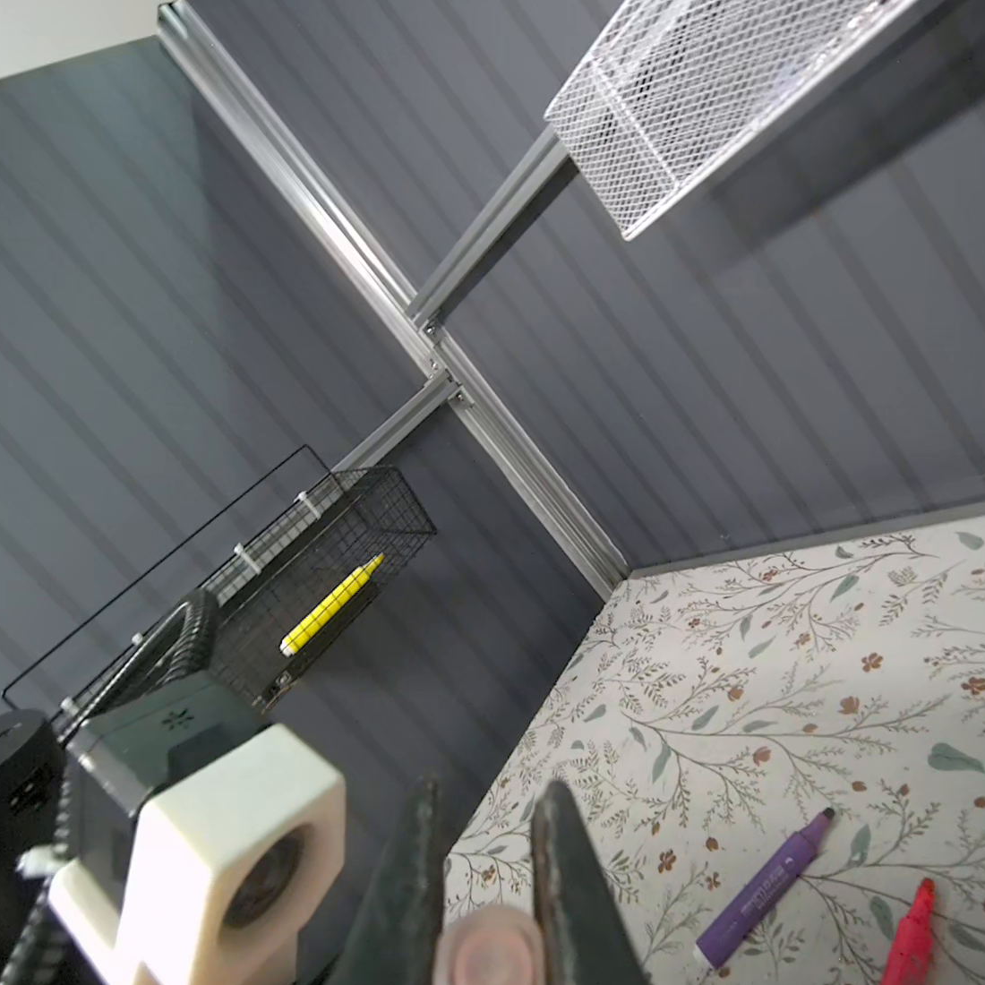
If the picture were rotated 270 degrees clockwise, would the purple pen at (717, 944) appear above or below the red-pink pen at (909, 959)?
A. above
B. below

B.

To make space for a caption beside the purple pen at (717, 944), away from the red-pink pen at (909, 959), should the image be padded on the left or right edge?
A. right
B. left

B.

